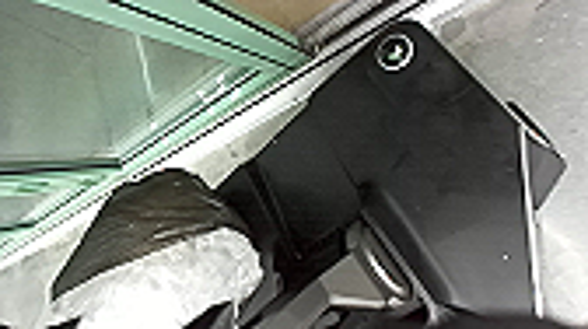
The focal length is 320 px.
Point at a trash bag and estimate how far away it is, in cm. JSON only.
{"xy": [162, 260], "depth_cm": 41.2}
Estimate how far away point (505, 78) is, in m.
0.641
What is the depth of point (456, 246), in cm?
48.2
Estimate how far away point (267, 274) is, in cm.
54.0
